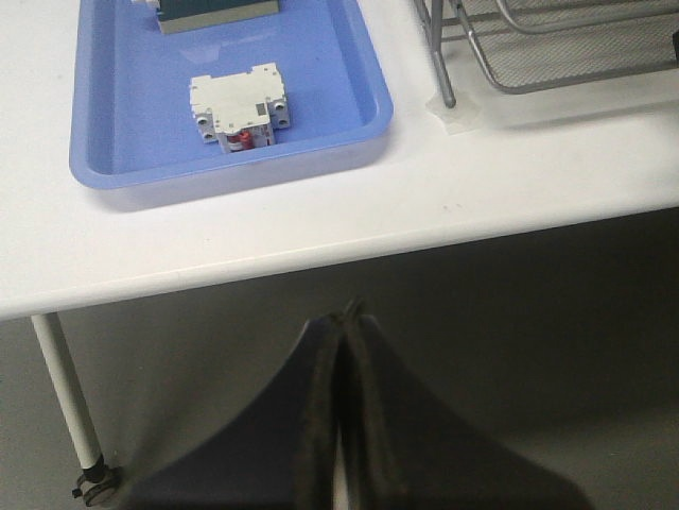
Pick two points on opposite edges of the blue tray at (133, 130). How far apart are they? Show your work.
Real span ≈ 26.6 cm
Opposite edges: (74, 94), (388, 94)
Apparent span = 388 - 74 = 314 px
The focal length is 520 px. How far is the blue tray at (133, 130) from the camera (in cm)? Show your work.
Depth = focal length * real span / apparent span = 520 * 26.6 / 314 = 44.1 cm
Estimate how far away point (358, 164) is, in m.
0.432
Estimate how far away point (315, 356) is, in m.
0.099
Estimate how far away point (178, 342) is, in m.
1.174
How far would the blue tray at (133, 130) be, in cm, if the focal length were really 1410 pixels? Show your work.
Depth = focal length * real span / apparent span = 1410 * 26.6 / 314 = 119.4 cm
